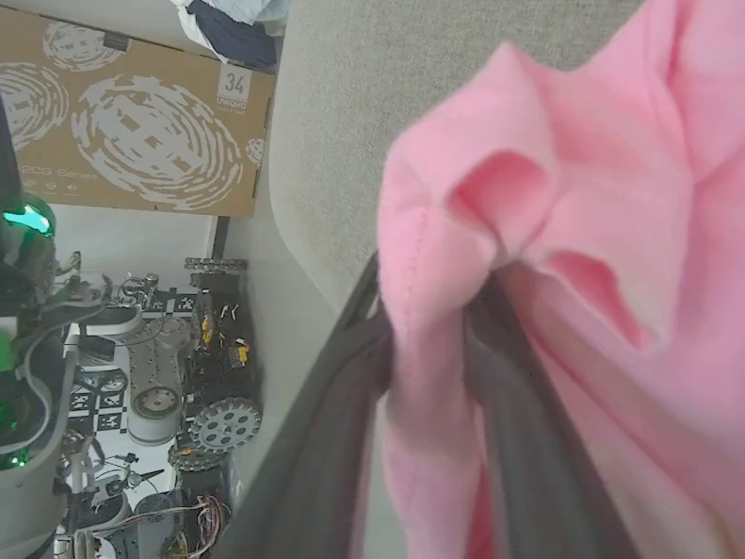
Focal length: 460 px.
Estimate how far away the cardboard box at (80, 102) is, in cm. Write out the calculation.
Real size ≈ 48.3 cm
Endpoints: (72, 203), (86, 29)
Size in the image = √((86 − 72)² + (203 − 29)²) = 175 px
Depth = focal length × real size ÷ size in the image = 460 × 48.3 ÷ 175 = 127.0 cm
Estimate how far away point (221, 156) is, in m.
1.512
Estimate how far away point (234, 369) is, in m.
1.449
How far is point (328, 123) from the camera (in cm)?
30.6
